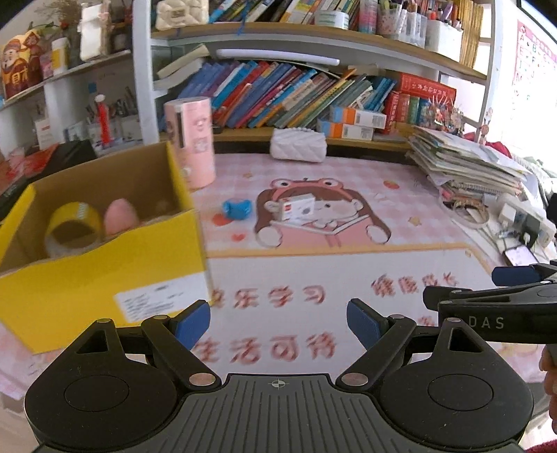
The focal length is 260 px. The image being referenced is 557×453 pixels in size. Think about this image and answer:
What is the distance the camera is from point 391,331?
0.082m

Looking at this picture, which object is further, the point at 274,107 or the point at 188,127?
the point at 274,107

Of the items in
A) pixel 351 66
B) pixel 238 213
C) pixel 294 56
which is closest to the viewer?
pixel 238 213

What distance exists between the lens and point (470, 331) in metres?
0.072

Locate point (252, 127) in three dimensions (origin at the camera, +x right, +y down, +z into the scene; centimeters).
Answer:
(-7.5, -30.4, 65.0)

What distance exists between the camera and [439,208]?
17.73 inches

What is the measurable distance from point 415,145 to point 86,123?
3.443 ft

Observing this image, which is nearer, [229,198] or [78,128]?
[229,198]

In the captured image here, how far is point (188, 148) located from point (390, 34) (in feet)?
1.755

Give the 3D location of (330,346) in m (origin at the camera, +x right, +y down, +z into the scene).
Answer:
(0.047, 0.100, 0.228)

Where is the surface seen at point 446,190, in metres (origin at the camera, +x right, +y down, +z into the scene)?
(0.375, -0.113, 0.492)

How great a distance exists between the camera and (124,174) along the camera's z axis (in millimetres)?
308

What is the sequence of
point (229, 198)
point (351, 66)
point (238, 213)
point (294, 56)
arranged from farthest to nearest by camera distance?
point (351, 66), point (294, 56), point (229, 198), point (238, 213)

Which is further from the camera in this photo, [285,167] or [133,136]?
[133,136]

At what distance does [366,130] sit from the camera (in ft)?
2.000

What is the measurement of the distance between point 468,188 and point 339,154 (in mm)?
335

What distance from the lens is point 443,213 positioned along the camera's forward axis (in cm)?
43.6

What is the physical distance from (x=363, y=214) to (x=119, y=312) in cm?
37.2

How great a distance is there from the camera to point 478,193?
468 millimetres

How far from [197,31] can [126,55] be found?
26.2 cm

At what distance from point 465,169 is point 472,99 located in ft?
1.918

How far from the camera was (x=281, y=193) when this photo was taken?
451 millimetres

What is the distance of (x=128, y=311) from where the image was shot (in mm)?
206
